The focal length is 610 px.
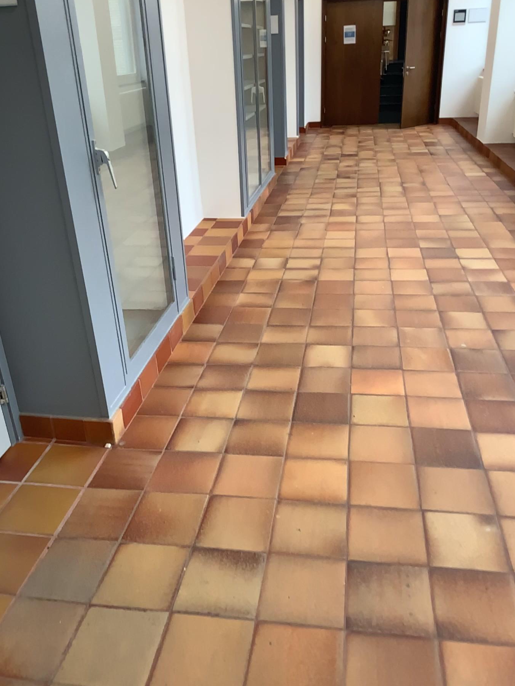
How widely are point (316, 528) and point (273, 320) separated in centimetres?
176

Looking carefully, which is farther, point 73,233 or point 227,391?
point 227,391

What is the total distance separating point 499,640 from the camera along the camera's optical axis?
1.63m

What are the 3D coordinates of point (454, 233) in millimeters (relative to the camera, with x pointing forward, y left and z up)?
(4964, -1611, 893)

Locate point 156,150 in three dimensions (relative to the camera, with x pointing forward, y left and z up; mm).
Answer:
(3184, 530, 1006)

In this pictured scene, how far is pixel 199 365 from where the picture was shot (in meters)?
3.11

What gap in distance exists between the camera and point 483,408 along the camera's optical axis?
265cm

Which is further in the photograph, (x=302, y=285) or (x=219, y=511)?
(x=302, y=285)

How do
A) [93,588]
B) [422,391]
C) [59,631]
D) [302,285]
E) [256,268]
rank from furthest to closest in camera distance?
[256,268]
[302,285]
[422,391]
[93,588]
[59,631]

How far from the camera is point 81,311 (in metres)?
2.30

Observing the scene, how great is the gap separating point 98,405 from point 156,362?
0.67 m

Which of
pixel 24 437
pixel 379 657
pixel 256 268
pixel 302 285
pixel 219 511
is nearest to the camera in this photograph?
pixel 379 657

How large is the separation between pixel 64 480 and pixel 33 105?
133 centimetres

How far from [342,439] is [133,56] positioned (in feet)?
6.72

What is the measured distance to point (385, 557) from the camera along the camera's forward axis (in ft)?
6.22

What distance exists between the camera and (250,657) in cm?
161

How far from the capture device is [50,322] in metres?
2.33

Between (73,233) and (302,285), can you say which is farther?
(302,285)

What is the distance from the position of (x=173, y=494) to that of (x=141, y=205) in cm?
164

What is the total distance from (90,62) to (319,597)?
259cm

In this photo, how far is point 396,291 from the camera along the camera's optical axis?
3936 mm

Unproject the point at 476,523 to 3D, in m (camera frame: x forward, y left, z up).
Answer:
(2.02, -0.73, -0.60)

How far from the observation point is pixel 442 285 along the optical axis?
4.00 metres
